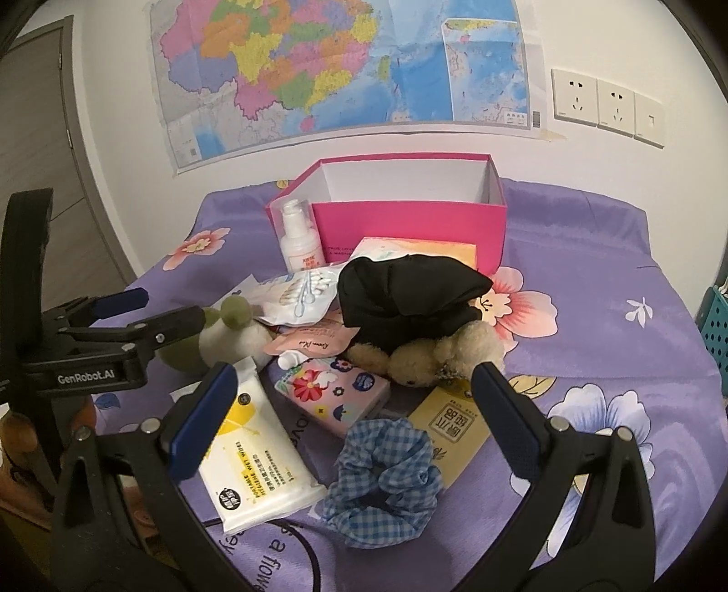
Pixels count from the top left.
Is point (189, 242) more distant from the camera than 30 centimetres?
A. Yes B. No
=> A
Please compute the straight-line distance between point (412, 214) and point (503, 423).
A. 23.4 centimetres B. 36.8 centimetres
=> A
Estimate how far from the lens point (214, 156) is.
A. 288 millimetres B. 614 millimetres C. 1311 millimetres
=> B
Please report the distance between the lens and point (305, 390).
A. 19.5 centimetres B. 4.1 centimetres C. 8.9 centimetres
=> A
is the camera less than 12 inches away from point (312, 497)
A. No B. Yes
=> B
